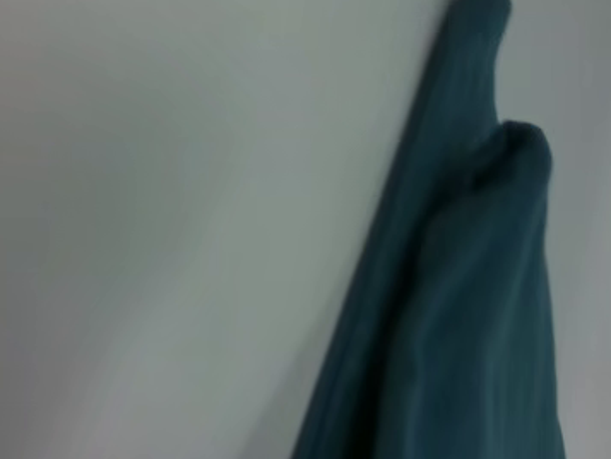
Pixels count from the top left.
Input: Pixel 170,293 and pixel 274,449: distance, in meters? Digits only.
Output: 0.059
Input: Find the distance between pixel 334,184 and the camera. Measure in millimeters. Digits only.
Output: 249
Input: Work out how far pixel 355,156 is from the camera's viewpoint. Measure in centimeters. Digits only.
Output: 26.1
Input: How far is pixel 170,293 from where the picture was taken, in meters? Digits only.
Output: 0.176
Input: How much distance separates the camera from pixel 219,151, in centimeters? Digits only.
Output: 19.2
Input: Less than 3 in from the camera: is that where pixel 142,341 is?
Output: No.
